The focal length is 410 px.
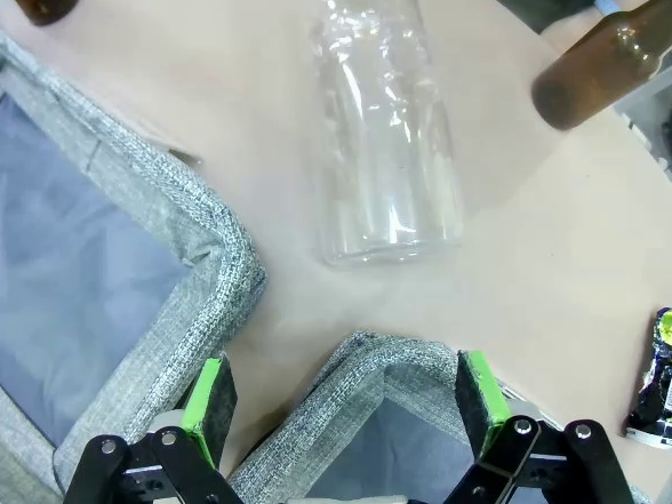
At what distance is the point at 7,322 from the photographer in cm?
21.6

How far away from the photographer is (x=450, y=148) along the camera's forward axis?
0.939ft

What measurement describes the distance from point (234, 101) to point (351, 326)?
0.17 m

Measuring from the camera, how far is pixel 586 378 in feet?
0.92

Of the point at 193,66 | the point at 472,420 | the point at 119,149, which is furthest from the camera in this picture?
the point at 193,66

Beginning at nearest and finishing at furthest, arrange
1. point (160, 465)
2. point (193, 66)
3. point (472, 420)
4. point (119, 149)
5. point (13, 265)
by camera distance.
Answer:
point (160, 465), point (472, 420), point (119, 149), point (13, 265), point (193, 66)

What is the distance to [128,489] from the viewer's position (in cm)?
8.1

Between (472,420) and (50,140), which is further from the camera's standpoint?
(50,140)

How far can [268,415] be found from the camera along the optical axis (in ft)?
0.80

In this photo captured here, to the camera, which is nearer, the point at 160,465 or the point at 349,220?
the point at 160,465

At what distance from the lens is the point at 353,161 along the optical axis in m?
0.27

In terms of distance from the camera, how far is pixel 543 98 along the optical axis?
11.80 inches

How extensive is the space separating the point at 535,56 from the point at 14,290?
1.498 feet

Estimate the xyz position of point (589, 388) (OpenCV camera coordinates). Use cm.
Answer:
(20.6, 11.0, 27.9)

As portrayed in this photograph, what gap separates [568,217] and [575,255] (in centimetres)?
3.1

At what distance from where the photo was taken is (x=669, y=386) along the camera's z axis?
10.03 inches

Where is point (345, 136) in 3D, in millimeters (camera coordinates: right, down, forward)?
(7, -79, 276)

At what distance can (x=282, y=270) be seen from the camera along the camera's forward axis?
25.8 centimetres

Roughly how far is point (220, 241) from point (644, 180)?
0.38 m

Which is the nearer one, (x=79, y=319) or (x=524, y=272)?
(x=79, y=319)

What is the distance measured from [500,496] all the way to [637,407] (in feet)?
1.06

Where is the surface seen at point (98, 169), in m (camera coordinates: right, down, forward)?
(-0.152, -0.053, 0.231)

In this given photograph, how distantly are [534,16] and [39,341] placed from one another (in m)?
0.49
